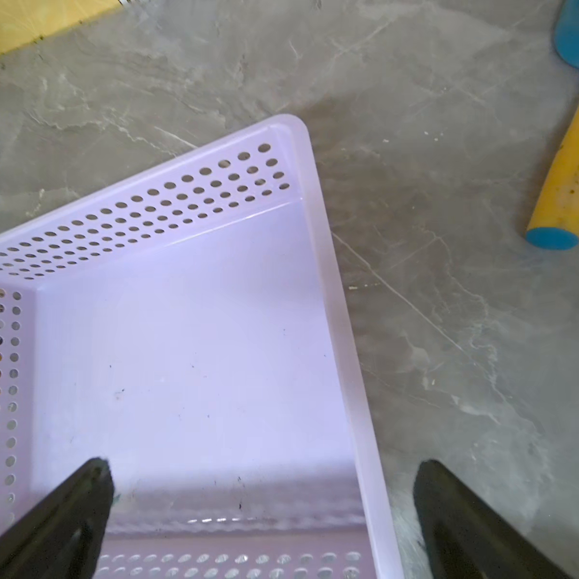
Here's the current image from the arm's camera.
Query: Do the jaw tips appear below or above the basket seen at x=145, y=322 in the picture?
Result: below
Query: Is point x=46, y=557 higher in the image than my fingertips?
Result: no
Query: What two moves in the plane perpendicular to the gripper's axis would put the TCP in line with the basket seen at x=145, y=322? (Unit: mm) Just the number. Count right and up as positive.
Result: -105, -74
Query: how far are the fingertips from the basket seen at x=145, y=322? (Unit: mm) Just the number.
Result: 237
